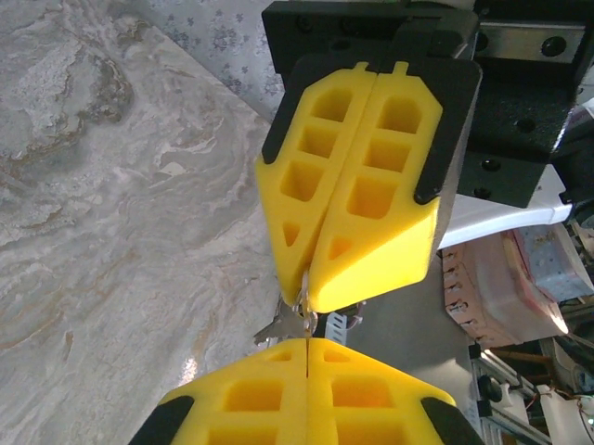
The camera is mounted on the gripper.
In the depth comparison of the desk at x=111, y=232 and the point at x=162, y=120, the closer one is the desk at x=111, y=232.
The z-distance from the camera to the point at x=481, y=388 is 737 millimetres.
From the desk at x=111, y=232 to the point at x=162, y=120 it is 189 millimetres.
